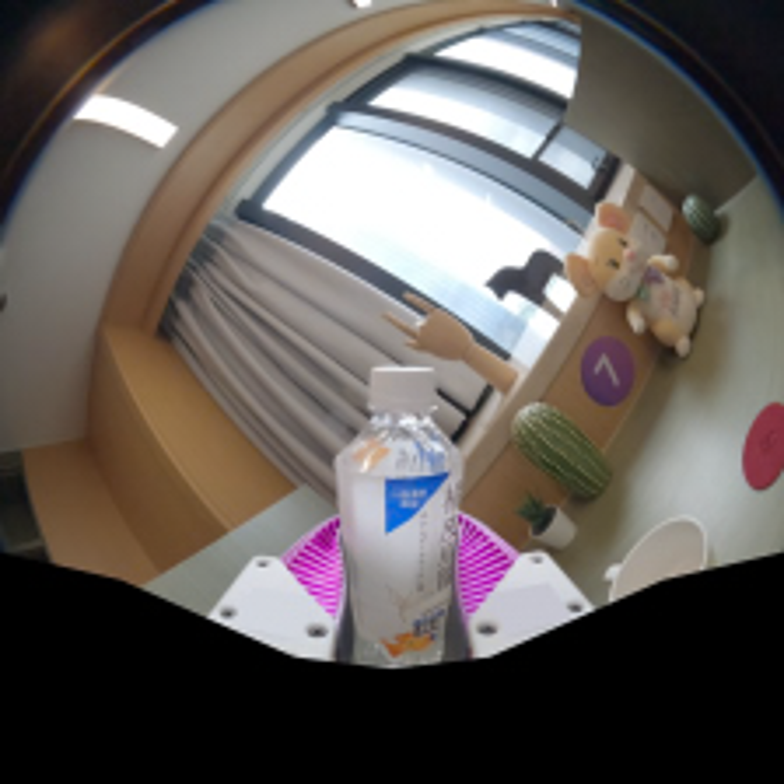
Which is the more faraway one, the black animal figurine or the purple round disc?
black animal figurine

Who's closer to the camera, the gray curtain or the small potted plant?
small potted plant

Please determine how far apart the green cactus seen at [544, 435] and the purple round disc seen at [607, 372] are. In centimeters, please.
18.9

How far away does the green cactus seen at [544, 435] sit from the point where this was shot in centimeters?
38.1

